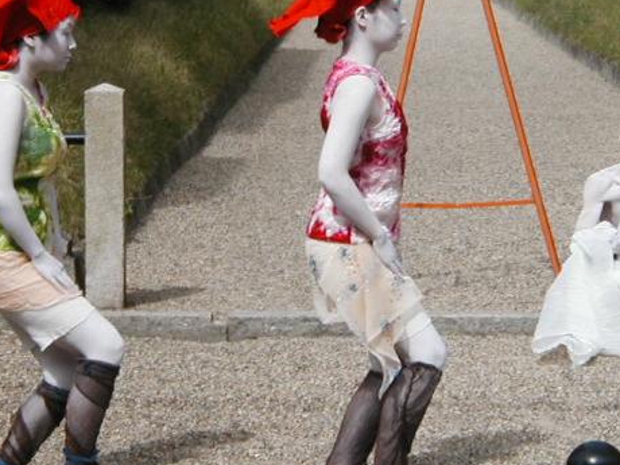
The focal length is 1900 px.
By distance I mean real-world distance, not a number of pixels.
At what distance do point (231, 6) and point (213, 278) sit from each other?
43.5ft

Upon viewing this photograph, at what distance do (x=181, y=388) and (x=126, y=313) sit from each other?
1.14m

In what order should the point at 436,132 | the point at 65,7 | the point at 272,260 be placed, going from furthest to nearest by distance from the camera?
the point at 436,132 > the point at 272,260 > the point at 65,7

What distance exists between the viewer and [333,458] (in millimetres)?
5790

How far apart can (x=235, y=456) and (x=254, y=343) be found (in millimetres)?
1862

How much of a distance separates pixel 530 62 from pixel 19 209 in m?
16.8

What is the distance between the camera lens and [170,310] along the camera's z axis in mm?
8661

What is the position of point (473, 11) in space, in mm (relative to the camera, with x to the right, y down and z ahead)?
(2576, -3477, 29848)

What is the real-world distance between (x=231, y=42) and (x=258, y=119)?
286 cm

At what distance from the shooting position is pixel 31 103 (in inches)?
219

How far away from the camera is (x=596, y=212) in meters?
8.12

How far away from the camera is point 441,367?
223 inches

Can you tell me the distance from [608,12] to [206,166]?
31.0 feet

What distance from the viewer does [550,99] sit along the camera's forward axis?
18.4 meters

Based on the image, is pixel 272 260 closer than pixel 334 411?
No

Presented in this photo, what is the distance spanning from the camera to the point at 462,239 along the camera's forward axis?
10981 mm

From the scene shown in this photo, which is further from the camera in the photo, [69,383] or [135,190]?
[135,190]

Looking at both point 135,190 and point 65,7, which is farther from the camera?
point 135,190

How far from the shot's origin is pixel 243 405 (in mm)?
7169

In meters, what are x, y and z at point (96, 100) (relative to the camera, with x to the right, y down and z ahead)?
(-0.95, -0.59, 8.49)

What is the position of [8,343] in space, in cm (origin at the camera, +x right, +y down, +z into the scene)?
(-130, 48, 820)

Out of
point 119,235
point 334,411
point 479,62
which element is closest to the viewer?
point 334,411

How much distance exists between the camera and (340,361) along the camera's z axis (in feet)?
25.9
